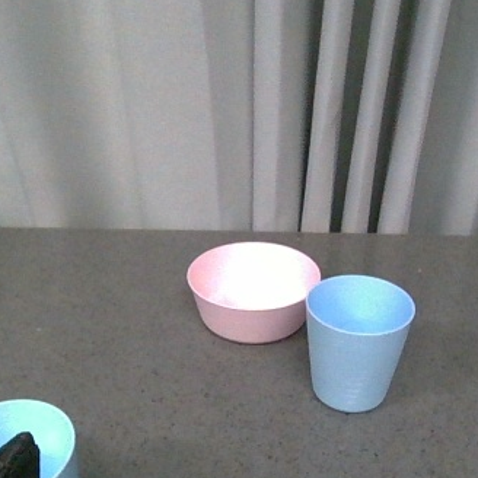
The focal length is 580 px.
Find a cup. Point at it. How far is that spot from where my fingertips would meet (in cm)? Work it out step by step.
Where the fingertips would meet: at (274, 446), depth ≈ 10.0 cm
Cup: at (360, 315), depth ≈ 45.4 cm
Ahead = object depth - fingertip depth = 45.4 - 10.0 = 35.4 cm
Right of the fingertips ≈ 9.5 cm
Down from the fingertips ≈ -2.3 cm
Total distance = √(ahead² + right² + down²) = √(35.4² + 9.5² + (-2.3)²) = 36.7 cm
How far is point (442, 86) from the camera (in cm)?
60.1
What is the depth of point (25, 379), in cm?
48.1
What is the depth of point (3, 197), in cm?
72.0
